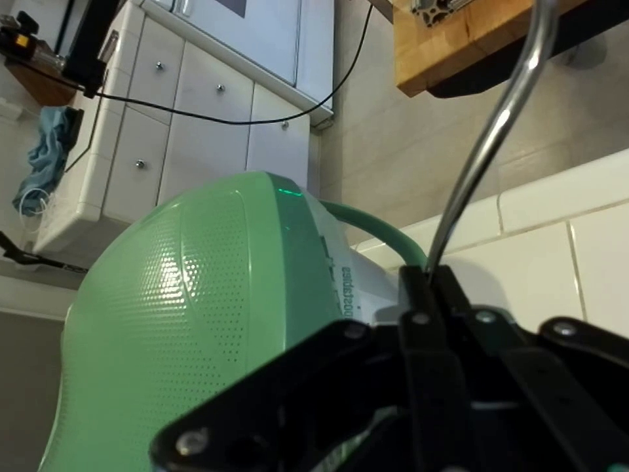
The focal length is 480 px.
Please give distance of the surface at (462, 408) from the surface at (80, 206).
Options: 2.74 metres | 1.48 metres | 0.79 metres | 0.43 metres

1.48 metres

distance from the surface at (308, 113) to the surface at (551, 185)?
Options: 1.92 metres | 1.32 metres

1.92 metres

Which one is deeper in the image, the surface at (234, 128) or the surface at (80, 206)?
Options: the surface at (80, 206) | the surface at (234, 128)

the surface at (234, 128)

Say which is more distant from the camera: the surface at (308, 113) or the surface at (462, 408).
Options: the surface at (462, 408) | the surface at (308, 113)

the surface at (308, 113)

Estimate how far from the lens the surface at (208, 411) is.
Options: 0.09 metres | 0.17 metres

0.09 metres

The surface at (551, 185) and the surface at (61, 250): which is further from the camera?
Options: the surface at (551, 185) | the surface at (61, 250)

the surface at (61, 250)

